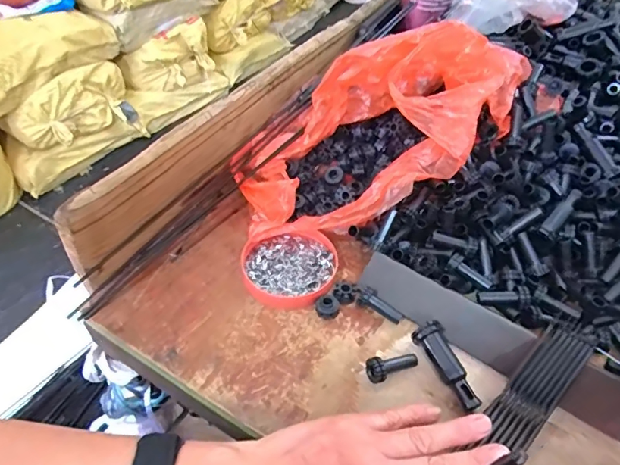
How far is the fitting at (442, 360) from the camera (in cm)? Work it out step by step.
Edge pixels: (420, 326), (480, 405)
Actual span ≈ 7.4 cm
Span in pixels = √((480 - 420)² + (405 - 326)²) = 99 px
Focal length ≈ 470 px
Depth = focal length · actual span / span in pixels = 470 · 7.4 / 99 = 35.1 cm
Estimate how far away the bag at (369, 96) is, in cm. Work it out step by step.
Edge pixels: (249, 206), (526, 58)
Actual span ≈ 29.8 cm
Span in pixels = √((526 - 249)² + (206 - 58)²) = 314 px
Depth = focal length · actual span / span in pixels = 470 · 29.8 / 314 = 44.6 cm
